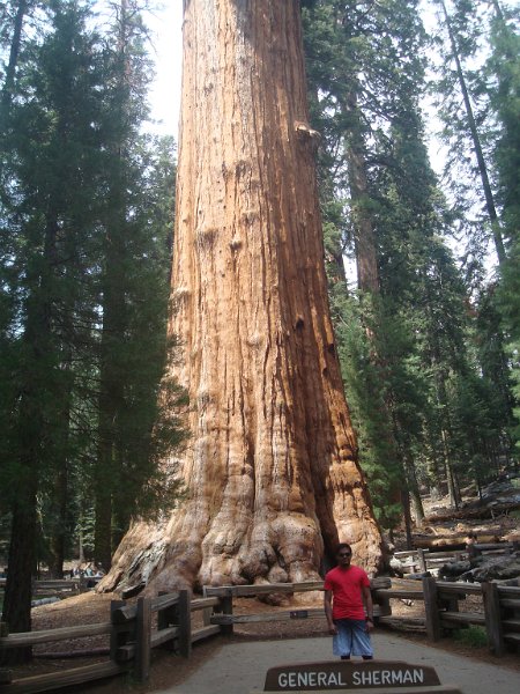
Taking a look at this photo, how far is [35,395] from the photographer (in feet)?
20.6

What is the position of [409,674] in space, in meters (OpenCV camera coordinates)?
(0.88, 1.93, 3.76)

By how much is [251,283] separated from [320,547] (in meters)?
4.48

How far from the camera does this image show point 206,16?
1302 cm

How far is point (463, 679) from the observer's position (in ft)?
18.1

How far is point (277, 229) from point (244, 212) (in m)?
0.68

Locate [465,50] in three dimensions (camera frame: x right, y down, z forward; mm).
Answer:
(8460, -12225, 26297)

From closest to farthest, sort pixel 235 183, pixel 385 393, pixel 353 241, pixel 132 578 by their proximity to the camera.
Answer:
1. pixel 132 578
2. pixel 235 183
3. pixel 385 393
4. pixel 353 241

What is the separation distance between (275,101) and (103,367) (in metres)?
7.70

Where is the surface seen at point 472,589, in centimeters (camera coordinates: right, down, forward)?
(228, 261, 687)

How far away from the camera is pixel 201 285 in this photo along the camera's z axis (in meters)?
11.5

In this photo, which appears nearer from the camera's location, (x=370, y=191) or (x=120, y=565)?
(x=120, y=565)

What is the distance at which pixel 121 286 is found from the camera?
7.26 metres

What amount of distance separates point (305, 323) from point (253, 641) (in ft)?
17.9

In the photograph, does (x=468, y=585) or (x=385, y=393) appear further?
(x=385, y=393)

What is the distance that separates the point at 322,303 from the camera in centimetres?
1201

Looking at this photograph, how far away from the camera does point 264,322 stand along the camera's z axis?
10.8m

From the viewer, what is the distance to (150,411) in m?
7.00

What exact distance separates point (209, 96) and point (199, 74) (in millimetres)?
717

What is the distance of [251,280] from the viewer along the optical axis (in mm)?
11039

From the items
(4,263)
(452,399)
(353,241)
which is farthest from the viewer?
(452,399)

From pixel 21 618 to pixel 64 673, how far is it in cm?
136

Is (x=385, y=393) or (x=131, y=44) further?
(x=131, y=44)
